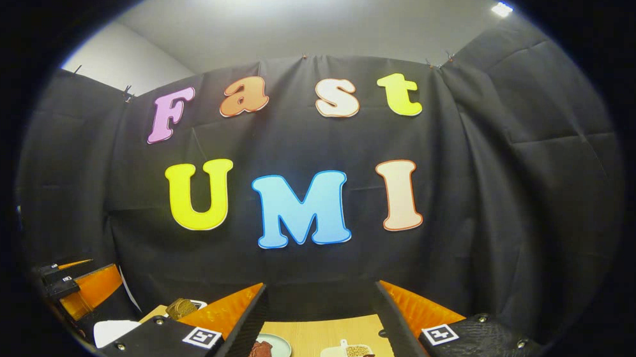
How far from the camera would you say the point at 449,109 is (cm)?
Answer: 85.6 cm.
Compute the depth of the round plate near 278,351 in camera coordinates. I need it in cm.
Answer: 39.6 cm.
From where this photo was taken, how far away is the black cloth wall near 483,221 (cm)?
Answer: 62.8 cm.
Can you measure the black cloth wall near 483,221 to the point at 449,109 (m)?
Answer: 0.657 m.
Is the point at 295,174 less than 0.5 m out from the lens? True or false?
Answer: False.
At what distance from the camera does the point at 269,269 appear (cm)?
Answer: 65.9 cm.
